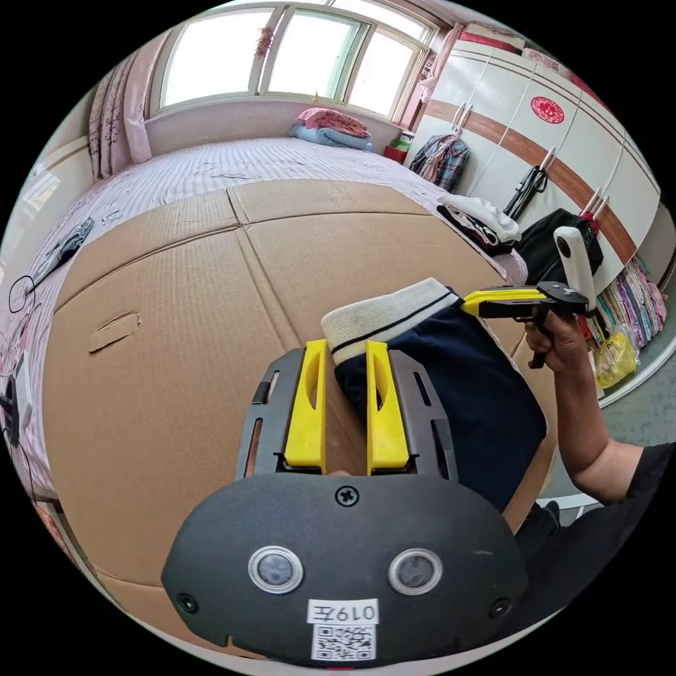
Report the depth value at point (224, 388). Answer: Close to 9 in.
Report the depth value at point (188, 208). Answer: Close to 15 in.
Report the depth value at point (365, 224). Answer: Close to 20 in.
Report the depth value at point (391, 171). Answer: Close to 46 in.
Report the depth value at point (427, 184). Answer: Close to 48 in.
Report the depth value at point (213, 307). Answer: Close to 11 in.
